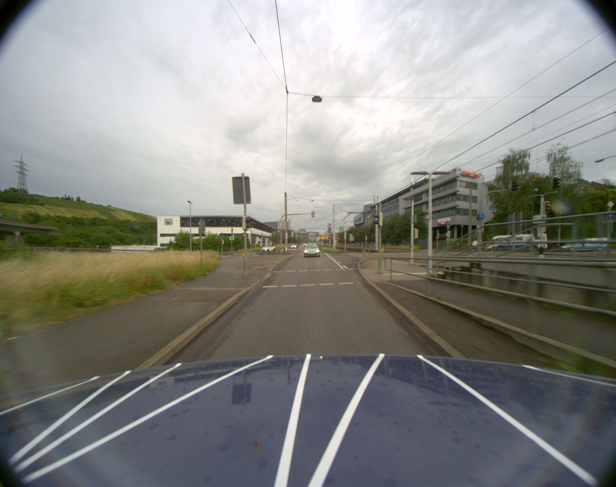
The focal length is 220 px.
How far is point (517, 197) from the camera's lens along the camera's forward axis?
40.1m

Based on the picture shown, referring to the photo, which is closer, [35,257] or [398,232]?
[35,257]

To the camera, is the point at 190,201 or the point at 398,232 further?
the point at 398,232

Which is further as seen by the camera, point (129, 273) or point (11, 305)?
point (129, 273)

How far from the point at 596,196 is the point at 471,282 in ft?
196

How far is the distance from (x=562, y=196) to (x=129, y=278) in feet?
213

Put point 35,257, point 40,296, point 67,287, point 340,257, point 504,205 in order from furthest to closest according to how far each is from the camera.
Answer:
point 504,205 → point 340,257 → point 35,257 → point 67,287 → point 40,296

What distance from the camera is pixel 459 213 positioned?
177 ft

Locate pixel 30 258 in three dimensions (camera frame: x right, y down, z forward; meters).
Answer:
(-16.23, 0.71, 12.59)

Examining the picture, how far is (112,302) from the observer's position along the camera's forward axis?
17.8ft

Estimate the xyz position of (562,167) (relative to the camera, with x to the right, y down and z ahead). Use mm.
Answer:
(42976, -13346, 36673)

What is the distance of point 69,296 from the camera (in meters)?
5.08

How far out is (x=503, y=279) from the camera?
5.06 metres

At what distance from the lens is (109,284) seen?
18.9 feet

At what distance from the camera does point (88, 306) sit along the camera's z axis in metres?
4.77

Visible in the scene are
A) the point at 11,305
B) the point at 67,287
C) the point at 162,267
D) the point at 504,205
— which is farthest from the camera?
the point at 504,205

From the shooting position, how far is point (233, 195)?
389 inches

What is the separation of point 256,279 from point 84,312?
20.1 feet

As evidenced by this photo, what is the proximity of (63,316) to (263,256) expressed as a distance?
22139 mm

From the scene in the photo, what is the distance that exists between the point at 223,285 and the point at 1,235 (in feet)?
91.3

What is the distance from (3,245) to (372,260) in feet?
74.3

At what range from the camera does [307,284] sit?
8.79 metres

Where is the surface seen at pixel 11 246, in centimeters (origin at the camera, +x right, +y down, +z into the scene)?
(-1909, 3, 1385)
